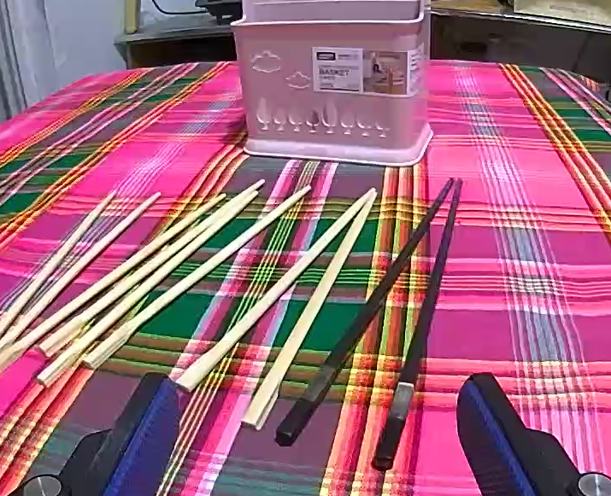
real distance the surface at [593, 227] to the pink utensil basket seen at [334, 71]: 21.0 cm.
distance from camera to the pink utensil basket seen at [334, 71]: 36.8 cm.
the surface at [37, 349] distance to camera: 23.5 cm.
